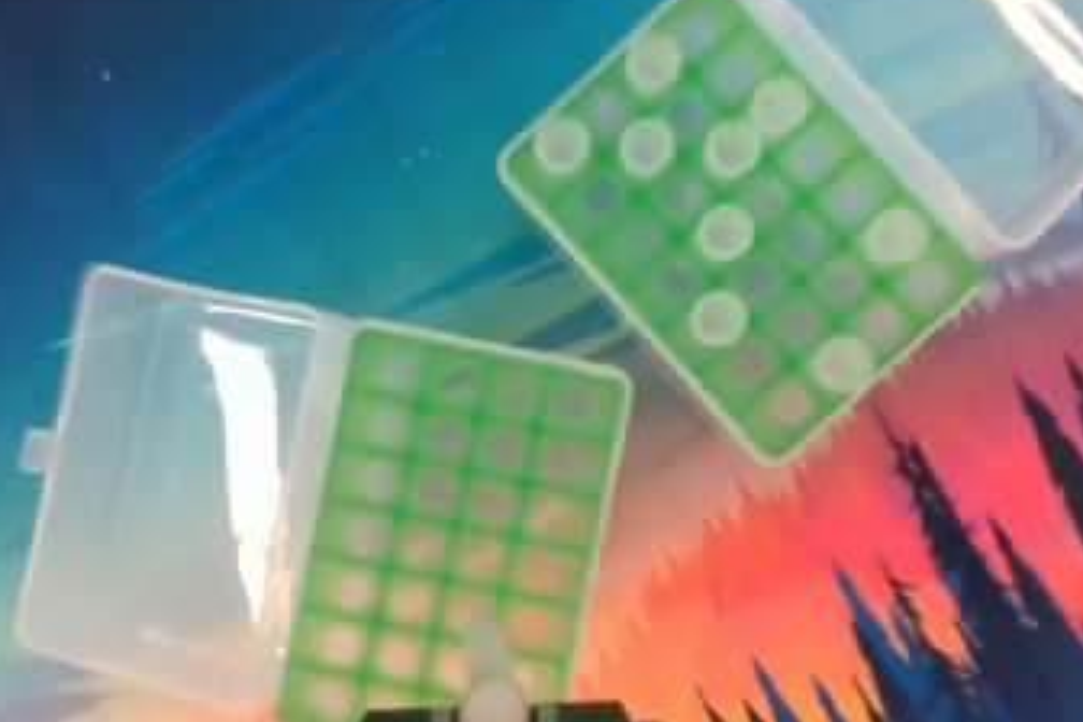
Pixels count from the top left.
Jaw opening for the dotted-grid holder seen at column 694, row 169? ~9cm.
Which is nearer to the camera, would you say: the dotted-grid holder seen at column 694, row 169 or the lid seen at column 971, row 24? The dotted-grid holder.
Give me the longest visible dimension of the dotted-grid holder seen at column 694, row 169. ~12cm.
